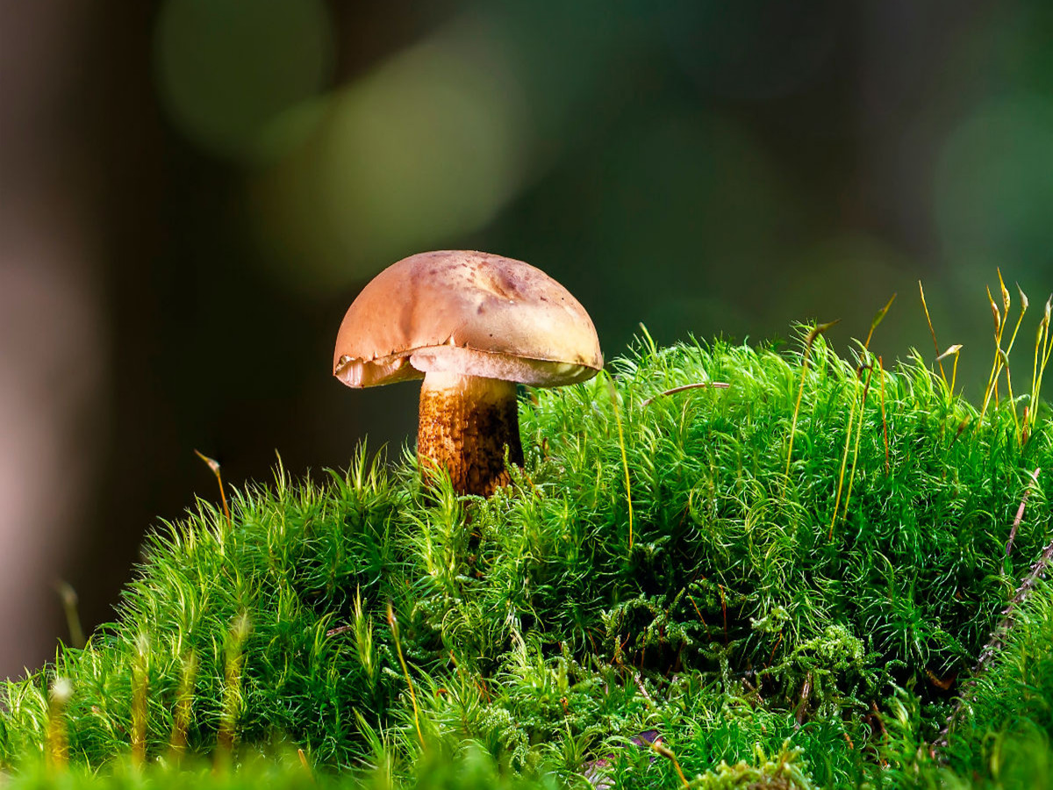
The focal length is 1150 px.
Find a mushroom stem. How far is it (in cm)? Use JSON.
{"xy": [469, 430], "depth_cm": 22.3}
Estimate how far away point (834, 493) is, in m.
0.199
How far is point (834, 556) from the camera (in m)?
0.193
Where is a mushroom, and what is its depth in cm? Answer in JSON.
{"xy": [465, 352], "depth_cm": 21.1}
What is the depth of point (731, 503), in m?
0.200
